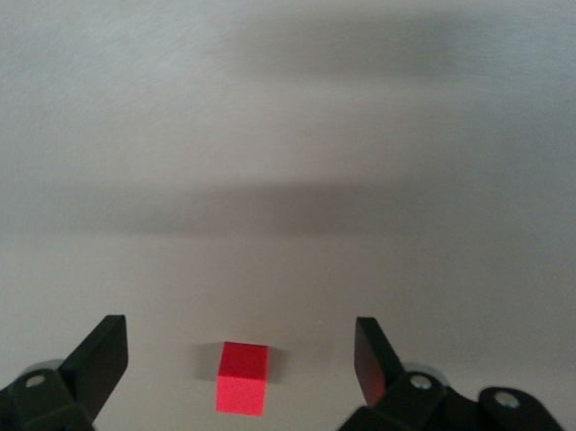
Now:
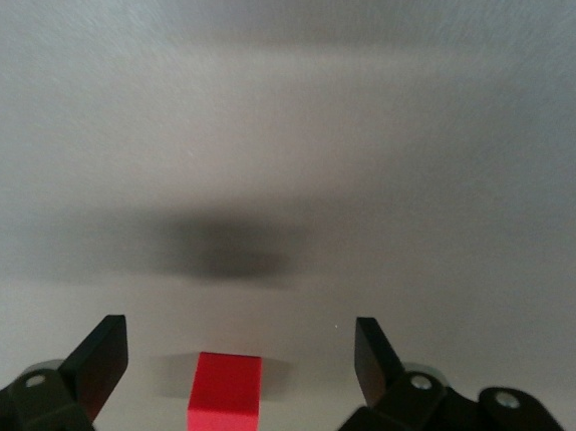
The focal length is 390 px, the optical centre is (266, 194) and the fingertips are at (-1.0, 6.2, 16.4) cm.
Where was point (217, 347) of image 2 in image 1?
[237, 337]
